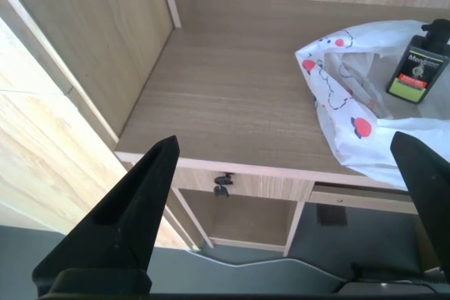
1. Taking the camera as the origin, where is the bottle? Express it as x, y, z in mm along x right, y down, z forward.
(255, -154, 409)
